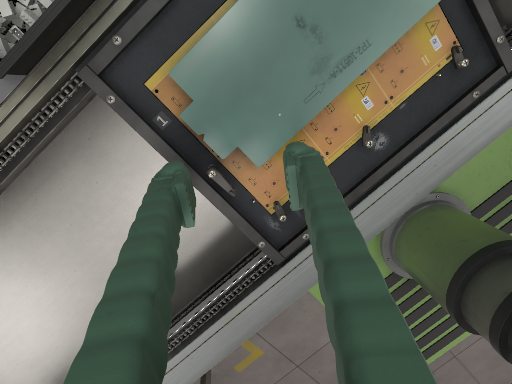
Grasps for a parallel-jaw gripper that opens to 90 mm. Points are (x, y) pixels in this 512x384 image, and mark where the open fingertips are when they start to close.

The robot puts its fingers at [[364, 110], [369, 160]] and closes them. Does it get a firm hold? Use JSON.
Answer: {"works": true}

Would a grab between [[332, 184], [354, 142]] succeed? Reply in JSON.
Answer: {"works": false, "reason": "misses"}

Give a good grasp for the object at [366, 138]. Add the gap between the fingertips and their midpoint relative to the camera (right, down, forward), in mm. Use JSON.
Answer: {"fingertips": [[357, 158], [377, 113]], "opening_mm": 46, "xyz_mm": [108, -54, 297]}

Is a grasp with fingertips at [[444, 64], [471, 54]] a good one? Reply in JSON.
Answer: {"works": true}

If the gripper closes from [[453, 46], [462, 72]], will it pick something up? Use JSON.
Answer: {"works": false, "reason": "slips"}

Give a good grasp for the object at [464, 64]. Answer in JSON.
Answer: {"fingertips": [[440, 68], [474, 45]]}

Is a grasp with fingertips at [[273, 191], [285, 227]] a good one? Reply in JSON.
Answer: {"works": true}

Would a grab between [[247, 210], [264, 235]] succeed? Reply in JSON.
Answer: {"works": false, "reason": "misses"}

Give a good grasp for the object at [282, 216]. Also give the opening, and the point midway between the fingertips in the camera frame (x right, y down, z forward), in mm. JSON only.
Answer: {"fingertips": [[265, 216], [292, 203]], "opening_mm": 31, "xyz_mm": [23, 18, 311]}

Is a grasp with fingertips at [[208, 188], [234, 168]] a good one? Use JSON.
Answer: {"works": true}

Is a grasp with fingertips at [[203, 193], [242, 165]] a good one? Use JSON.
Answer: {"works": true}

